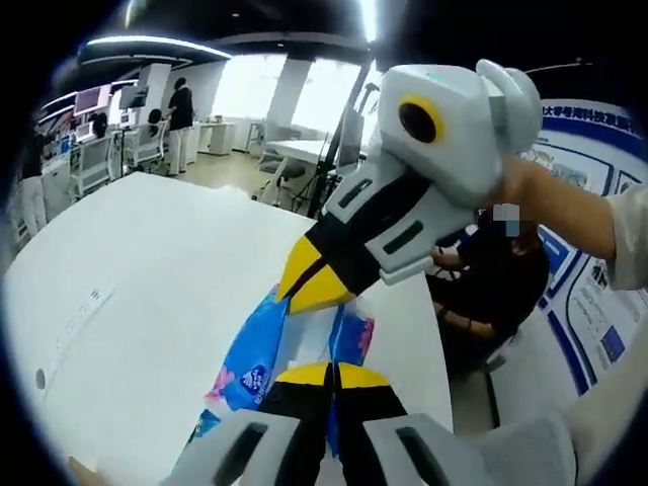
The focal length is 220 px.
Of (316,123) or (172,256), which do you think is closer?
(172,256)

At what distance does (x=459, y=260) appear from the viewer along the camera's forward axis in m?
0.931

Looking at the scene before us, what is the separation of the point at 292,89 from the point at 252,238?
4050 millimetres

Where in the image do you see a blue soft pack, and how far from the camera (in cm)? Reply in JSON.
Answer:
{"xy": [258, 349], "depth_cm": 11.5}

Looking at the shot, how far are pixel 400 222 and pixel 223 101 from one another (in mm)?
4833

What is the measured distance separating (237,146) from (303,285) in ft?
14.789

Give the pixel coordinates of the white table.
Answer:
[142, 263]

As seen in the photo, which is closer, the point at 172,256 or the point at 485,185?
the point at 485,185

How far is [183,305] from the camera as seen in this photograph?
0.818 ft

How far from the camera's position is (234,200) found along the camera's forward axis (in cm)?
54.0

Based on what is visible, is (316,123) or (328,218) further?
(316,123)

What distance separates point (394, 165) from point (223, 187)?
8.911 feet

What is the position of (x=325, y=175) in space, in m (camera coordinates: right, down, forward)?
(-0.032, -0.319, 0.733)

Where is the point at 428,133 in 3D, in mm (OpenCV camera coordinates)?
(43, -59, 77)

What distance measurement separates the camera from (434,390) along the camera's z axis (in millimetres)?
259

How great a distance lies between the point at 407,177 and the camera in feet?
0.381

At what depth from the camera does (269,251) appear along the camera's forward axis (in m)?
0.411

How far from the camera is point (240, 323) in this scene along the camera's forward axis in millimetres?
265

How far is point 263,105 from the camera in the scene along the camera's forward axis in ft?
10.065
